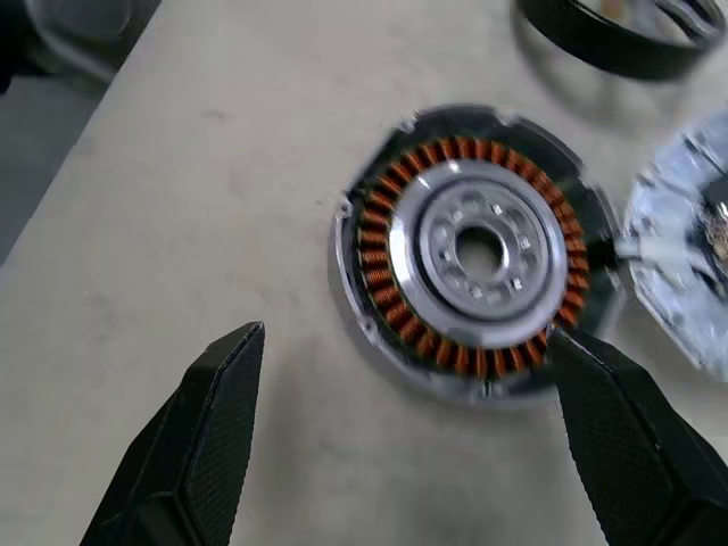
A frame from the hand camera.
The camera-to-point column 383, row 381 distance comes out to 13 cm.
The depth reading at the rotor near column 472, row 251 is 14 cm.
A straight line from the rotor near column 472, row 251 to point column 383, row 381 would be 5 cm long.
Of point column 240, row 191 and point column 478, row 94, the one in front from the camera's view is point column 240, row 191.
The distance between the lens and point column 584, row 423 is 8 cm.
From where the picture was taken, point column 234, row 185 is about 14 cm away.
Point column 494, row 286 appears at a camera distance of 13 cm.
